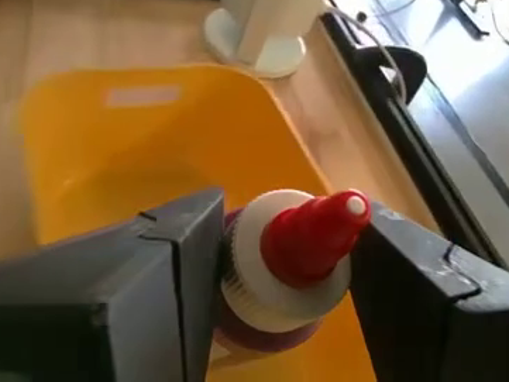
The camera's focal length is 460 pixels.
Question: How wide is the red-tipped food coloring bottle @ 295,255 where the fingers would close on it (cm)? Tell me briefly.
Answer: Close to 2.5 cm.

Question: Which is farther away in this picture, the red-tipped food coloring bottle @ 295,255 or the yellow tray @ 138,150? Answer in a sentence.
Answer: The yellow tray sits farther back.

